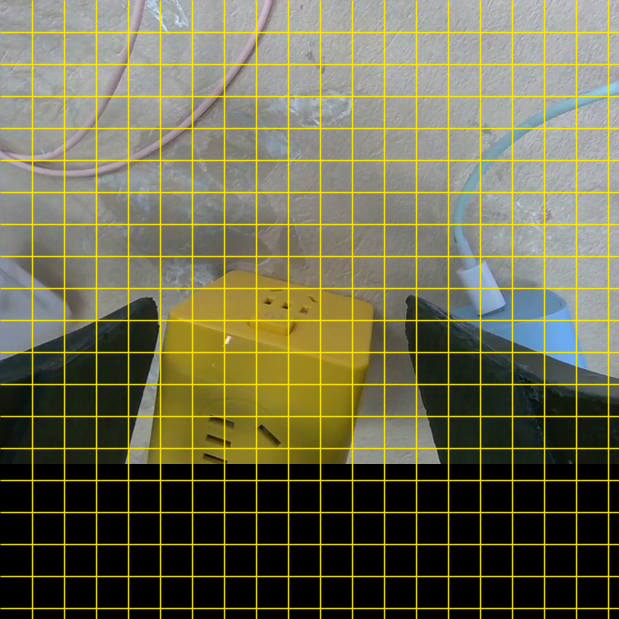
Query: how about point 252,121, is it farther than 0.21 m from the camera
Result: no
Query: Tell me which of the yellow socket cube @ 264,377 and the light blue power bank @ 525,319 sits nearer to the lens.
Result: yellow socket cube
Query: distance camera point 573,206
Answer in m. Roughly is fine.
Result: 0.15
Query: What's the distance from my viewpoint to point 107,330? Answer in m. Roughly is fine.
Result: 0.10
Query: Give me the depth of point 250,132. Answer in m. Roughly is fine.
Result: 0.17
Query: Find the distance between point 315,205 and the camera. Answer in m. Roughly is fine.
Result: 0.16
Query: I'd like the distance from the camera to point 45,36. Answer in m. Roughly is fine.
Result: 0.18
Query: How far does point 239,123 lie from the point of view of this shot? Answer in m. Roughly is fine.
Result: 0.17
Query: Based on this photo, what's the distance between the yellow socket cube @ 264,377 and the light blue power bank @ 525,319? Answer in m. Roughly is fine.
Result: 0.08
